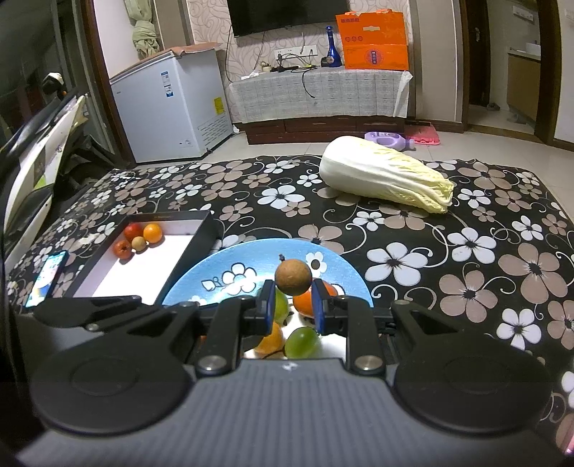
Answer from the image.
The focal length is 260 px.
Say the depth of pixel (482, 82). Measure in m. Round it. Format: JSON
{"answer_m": 2.2}
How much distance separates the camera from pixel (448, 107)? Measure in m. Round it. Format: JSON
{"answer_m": 1.7}
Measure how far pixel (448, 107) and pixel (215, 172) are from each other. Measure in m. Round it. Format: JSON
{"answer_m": 1.9}
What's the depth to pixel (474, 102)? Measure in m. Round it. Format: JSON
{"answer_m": 2.3}
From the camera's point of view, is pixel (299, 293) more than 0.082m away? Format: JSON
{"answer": true}
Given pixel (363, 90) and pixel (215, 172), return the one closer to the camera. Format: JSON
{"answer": "pixel (215, 172)"}
